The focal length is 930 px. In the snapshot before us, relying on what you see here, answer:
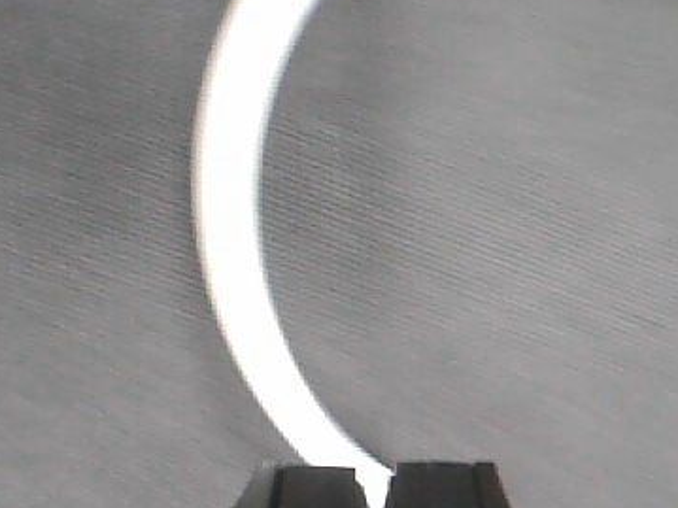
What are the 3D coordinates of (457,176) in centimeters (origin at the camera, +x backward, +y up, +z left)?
(-20.1, 1.7, -2.6)

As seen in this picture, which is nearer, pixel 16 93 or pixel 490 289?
pixel 16 93

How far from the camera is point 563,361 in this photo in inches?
8.03

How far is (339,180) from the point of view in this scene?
0.647 feet

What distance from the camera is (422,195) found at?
0.670 ft

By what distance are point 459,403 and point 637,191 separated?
0.060m

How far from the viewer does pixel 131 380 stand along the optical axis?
187 mm

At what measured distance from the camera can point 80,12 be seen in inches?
6.90

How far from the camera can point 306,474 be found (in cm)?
10.4

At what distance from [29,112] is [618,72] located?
11.9 centimetres

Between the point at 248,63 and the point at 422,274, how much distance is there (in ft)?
0.195

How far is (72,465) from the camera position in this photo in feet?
0.620

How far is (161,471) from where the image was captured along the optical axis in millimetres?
191

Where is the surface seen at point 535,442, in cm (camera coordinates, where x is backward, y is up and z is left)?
(-20.3, -4.1, -4.3)

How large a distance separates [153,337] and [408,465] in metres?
0.093

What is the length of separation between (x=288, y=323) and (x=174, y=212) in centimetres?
3.3

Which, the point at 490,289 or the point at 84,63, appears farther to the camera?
the point at 490,289

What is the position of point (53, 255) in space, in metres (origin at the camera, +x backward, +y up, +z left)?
(-0.184, 0.000, 0.056)

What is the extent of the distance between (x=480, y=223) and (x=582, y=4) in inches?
1.99

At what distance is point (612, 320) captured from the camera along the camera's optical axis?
210 mm
